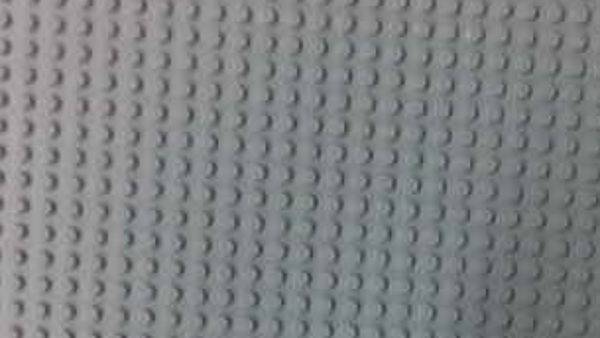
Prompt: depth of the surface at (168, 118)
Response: roughly 27.6 cm

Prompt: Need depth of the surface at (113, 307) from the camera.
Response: roughly 27.5 cm

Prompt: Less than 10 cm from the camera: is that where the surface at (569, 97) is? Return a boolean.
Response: false

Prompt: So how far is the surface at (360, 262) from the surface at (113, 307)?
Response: roughly 7.7 cm

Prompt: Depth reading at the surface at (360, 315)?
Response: roughly 27.1 cm

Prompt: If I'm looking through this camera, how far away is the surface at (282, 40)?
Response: roughly 27.3 cm

